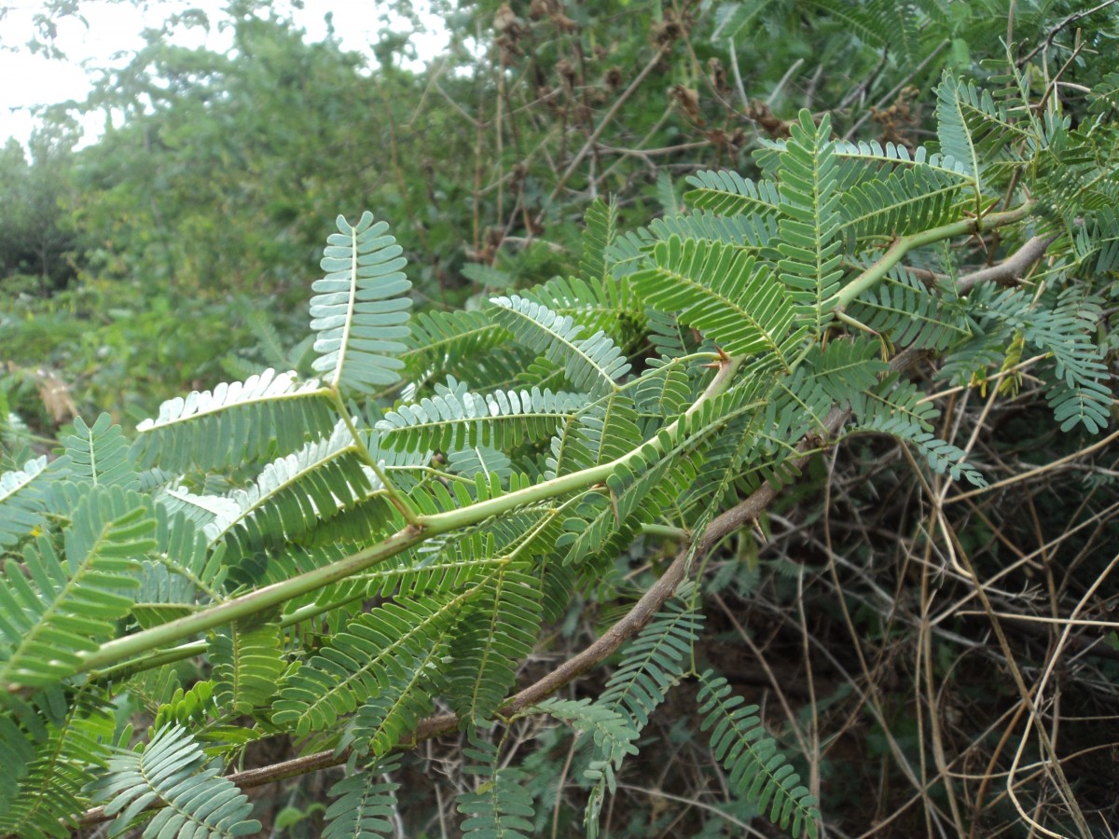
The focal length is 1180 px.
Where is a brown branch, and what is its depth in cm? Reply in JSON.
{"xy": [1008, 265], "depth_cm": 34.0}
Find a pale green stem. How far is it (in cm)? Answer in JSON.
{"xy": [374, 553], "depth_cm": 23.0}
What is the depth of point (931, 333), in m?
0.318
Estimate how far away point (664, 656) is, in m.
0.296
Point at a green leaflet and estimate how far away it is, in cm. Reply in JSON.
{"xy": [810, 220], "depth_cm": 27.5}
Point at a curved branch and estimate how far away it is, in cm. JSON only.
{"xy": [582, 658], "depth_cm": 27.9}
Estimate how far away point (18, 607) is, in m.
0.208
